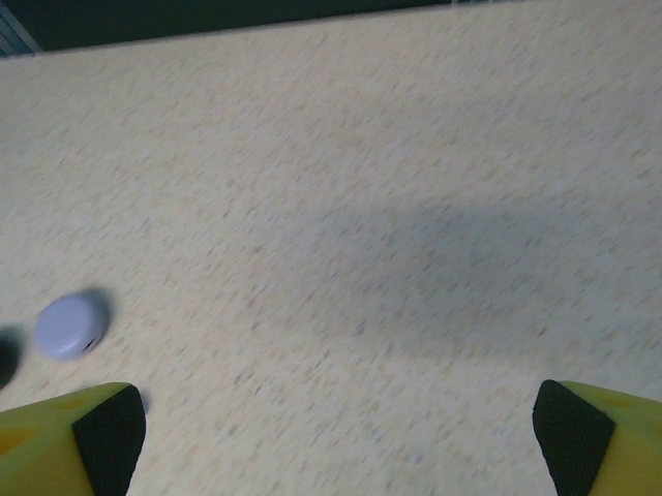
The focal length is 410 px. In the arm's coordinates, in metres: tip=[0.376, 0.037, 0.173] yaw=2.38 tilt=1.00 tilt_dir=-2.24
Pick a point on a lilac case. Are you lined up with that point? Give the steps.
Lilac case: at (70, 326)
Going straight down, the gripper lands at: (379, 453)
Gap right in the image ≈ -0.212 m
Gap up in the image ≈ 0.083 m
Image right, in the arm's axes = (cos(yaw), sin(yaw)) = (cos(2.38), sin(2.38)) = (-0.724, 0.690)
Image up, in the arm's axes = (-sin(yaw), cos(yaw)) = (-0.690, -0.724)
Move = gap right × image right + gap up × image up = -0.212 × (-0.724, 0.690) + 0.083 × (-0.690, -0.724) = (0.096, -0.206) m
New position = tip + move = (0.376, 0.037) + (0.096, -0.206) = (0.472, -0.169) m
Distance to move = √(0.096² + (-0.206)²) = 0.227 m
Lined up (within 0.02 m)? 0.227 ≥ 0.02, so no
